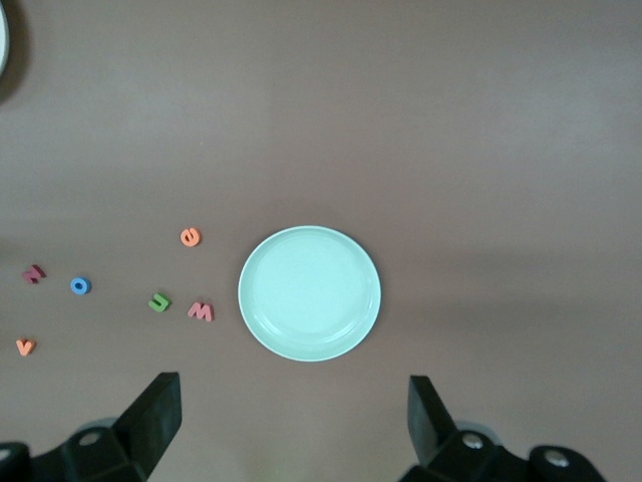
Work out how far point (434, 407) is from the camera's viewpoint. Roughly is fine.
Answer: 12 cm.
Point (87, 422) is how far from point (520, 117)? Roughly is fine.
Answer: 79 cm.
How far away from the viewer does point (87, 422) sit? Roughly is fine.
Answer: 62 cm.
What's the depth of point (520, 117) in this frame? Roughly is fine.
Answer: 51 cm.
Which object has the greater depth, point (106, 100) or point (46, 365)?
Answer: Point (46, 365).
